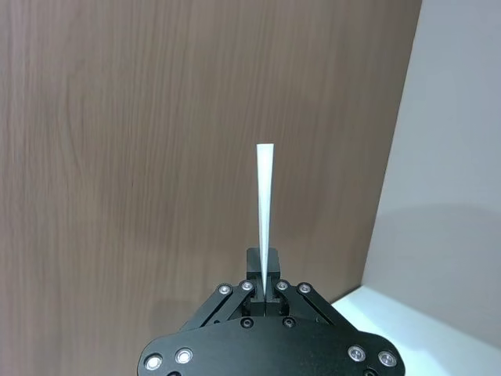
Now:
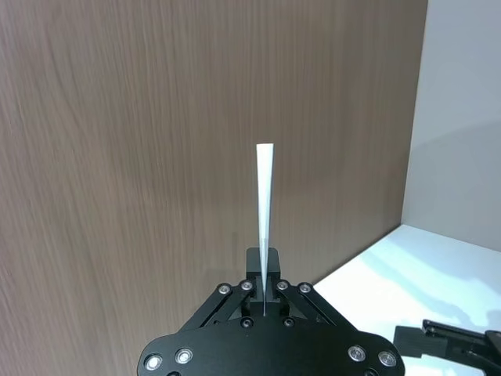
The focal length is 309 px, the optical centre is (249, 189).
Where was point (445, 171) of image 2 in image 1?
[406, 242]
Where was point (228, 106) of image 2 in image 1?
[219, 159]
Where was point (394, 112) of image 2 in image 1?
[366, 181]
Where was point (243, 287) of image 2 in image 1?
on the gripper
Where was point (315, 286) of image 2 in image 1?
hidden
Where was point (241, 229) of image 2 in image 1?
[212, 277]
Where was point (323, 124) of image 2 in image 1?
[303, 186]
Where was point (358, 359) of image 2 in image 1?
on the gripper
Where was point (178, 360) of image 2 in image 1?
on the gripper
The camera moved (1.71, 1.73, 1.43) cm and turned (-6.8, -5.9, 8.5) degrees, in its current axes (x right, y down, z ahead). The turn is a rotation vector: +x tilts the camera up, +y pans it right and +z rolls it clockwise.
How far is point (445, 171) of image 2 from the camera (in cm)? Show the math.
In image 1: (406, 242)
Lens distortion: small
With the camera's turn undone = (406, 242) rotated by (6.8, 5.9, -8.5) degrees = (450, 180)
Parallax in y = 180 − 171 = 9 px, too small to triangulate
Depth ≈ 60.7 cm
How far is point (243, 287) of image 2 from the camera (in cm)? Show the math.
In image 1: it moves with the camera, so can't triangulate
Depth ≈ 15.4 cm
